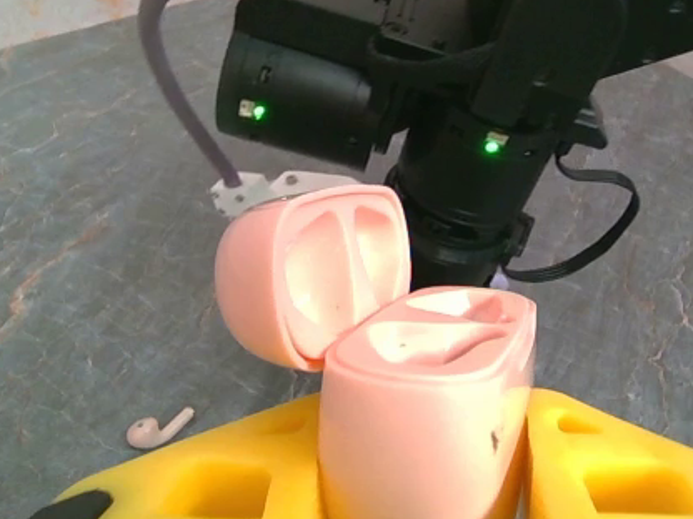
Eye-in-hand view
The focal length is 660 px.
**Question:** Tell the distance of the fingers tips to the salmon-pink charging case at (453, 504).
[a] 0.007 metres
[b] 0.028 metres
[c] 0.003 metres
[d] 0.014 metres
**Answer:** [b] 0.028 metres

